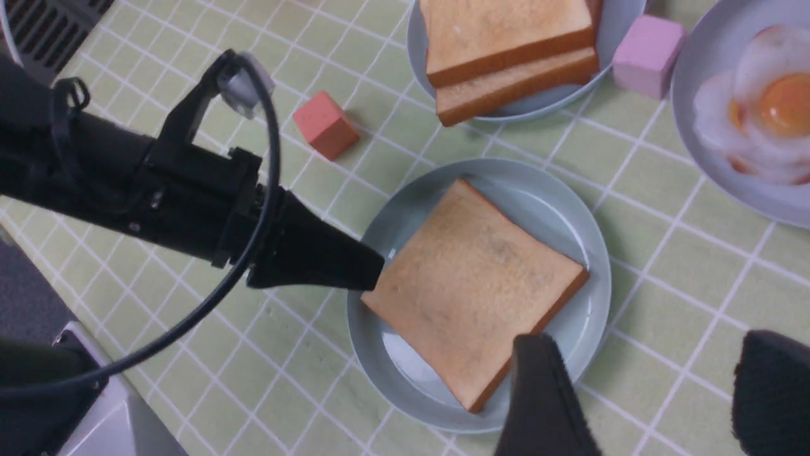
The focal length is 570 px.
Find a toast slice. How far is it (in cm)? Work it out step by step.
Location: (476, 284)
Edges: (420, 354), (521, 229)
Apparent size = sqrt((521 - 420)^2 + (354 - 229)^2) = 161 px
Physical size ≈ 10.9 cm
Depth = focal length * physical size / apparent size = 570 * 10.9 / 161 = 38.6 cm
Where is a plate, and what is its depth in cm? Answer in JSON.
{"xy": [541, 204], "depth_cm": 40.6}
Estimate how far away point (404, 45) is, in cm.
50.7
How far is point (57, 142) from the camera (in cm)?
30.1
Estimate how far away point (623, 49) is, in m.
0.383
